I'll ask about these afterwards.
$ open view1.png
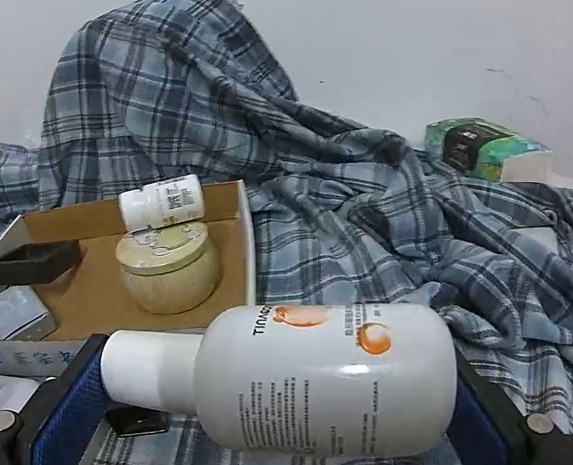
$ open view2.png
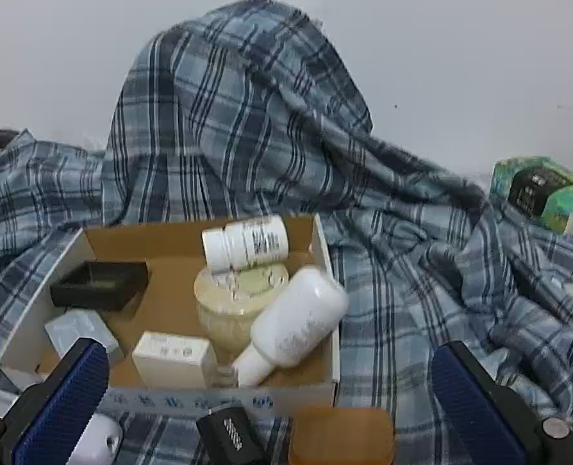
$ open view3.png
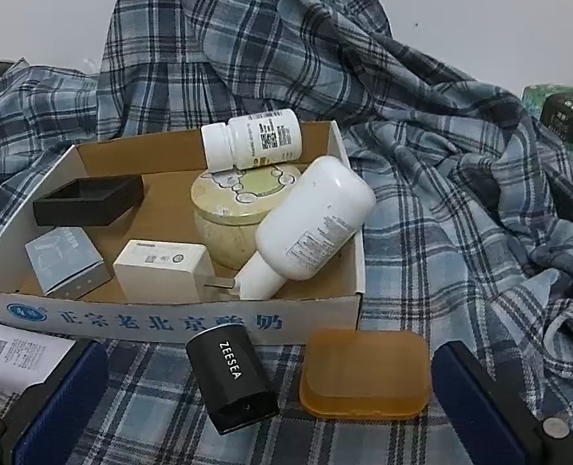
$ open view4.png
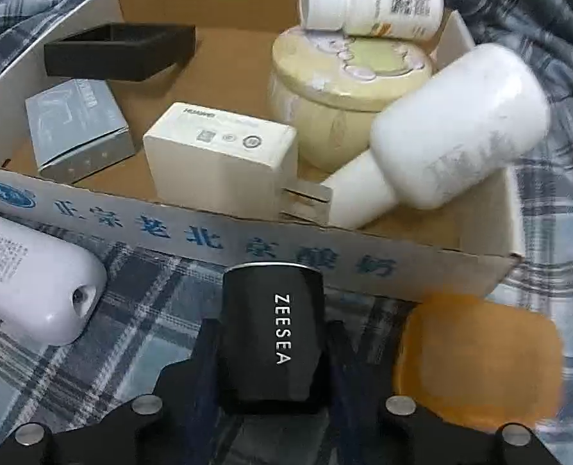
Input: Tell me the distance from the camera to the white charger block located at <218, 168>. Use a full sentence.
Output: Looking through the camera, the white charger block located at <218, 168> is about 12.0 cm away.
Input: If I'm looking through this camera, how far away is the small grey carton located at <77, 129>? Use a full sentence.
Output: The distance from the camera to the small grey carton located at <77, 129> is 15.7 cm.
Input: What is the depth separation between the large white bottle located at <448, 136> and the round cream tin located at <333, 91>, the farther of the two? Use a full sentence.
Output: The camera's distance to the round cream tin located at <333, 91> is greater than its distance to the large white bottle located at <448, 136> by 2.4 cm.
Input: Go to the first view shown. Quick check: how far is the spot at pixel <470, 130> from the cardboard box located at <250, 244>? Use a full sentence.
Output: The distance from the spot at pixel <470, 130> to the cardboard box located at <250, 244> is 30.1 cm.
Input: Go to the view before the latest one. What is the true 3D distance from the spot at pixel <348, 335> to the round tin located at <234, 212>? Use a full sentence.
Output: A straight line from the spot at pixel <348, 335> to the round tin located at <234, 212> would be 9.0 cm long.
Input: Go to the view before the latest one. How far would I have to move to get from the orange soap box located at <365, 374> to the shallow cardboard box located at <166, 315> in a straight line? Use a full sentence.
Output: The Euclidean distance from the orange soap box located at <365, 374> to the shallow cardboard box located at <166, 315> measures 9.7 cm.
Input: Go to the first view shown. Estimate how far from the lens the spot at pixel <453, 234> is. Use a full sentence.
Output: The photo places the spot at pixel <453, 234> at a depth of 30.2 cm.
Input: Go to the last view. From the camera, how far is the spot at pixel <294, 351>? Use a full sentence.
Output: Relative to the camera, the spot at pixel <294, 351> sits at a depth of 10.1 cm.
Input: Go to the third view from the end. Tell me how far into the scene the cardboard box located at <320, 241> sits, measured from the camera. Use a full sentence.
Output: The cardboard box located at <320, 241> sits 32.5 cm from the camera.
